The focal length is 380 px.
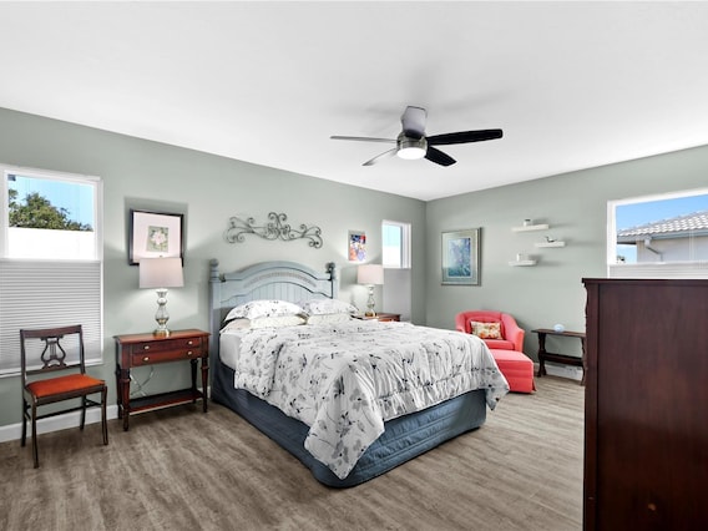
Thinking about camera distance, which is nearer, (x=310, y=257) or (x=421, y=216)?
(x=310, y=257)

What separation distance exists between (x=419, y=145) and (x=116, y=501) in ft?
10.6

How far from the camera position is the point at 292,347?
3.06m

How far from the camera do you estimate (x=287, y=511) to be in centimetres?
220

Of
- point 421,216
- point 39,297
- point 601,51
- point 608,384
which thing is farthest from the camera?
point 421,216

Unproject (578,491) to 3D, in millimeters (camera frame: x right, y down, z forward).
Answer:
(1417, 1430, 2457)

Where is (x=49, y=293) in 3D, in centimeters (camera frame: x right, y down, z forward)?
(-272, 25, 327)

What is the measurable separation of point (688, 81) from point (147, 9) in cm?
358

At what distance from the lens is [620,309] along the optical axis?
1339 mm

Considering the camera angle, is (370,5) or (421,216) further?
(421,216)

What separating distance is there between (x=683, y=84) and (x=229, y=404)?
15.3ft

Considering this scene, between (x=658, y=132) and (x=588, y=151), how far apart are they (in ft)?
2.10

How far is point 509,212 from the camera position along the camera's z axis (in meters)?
5.87

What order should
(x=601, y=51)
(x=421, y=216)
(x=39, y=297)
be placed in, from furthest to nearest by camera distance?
(x=421, y=216) → (x=39, y=297) → (x=601, y=51)

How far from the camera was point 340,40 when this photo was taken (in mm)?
2268

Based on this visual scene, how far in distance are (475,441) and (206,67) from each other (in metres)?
3.52

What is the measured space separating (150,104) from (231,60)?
3.47 ft

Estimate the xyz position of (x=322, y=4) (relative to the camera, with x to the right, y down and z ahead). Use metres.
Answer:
(-0.17, -1.35, 1.96)

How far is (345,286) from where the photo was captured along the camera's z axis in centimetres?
573

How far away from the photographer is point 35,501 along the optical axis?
2229 millimetres

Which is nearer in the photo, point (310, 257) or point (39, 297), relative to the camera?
point (39, 297)

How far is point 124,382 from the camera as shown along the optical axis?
3.32 m

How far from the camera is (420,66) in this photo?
2.55 m
